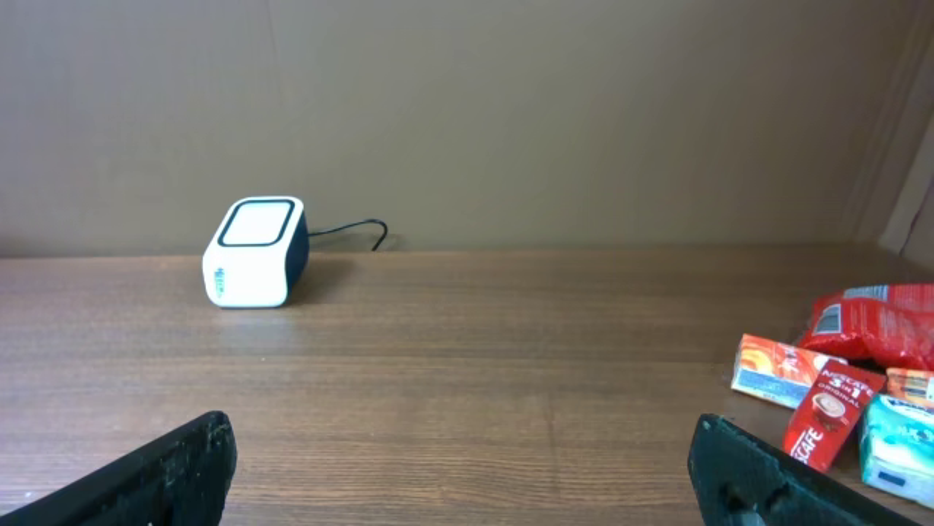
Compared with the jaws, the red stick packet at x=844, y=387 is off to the right.
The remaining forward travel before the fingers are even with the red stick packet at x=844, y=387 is 0.192 m.
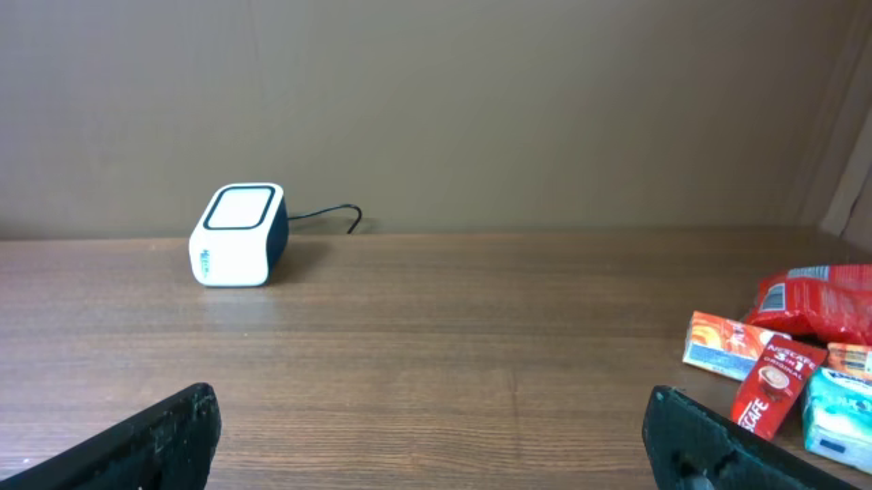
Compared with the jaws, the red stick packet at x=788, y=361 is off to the right.
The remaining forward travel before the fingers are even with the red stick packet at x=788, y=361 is 0.192 m.
